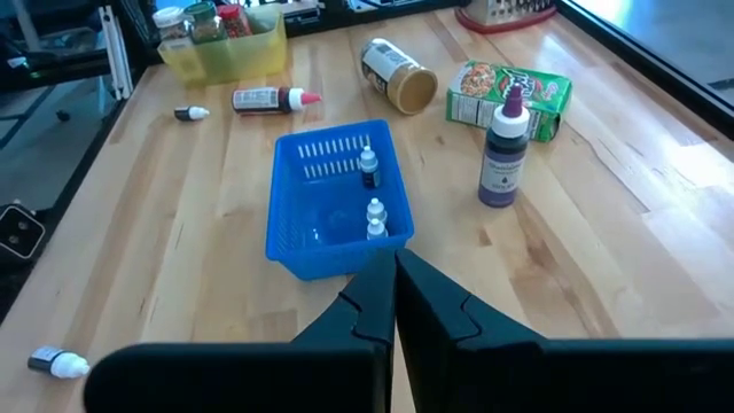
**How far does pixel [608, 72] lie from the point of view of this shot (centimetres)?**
Around 47.9 centimetres

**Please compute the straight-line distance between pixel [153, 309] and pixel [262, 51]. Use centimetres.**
Around 40.8 centimetres

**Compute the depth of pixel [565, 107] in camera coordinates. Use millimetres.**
Around 435 millimetres

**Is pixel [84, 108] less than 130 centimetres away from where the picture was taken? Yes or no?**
No

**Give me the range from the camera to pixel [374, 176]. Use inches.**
Around 14.9 inches

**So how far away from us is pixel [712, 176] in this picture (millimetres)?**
Around 345 millimetres

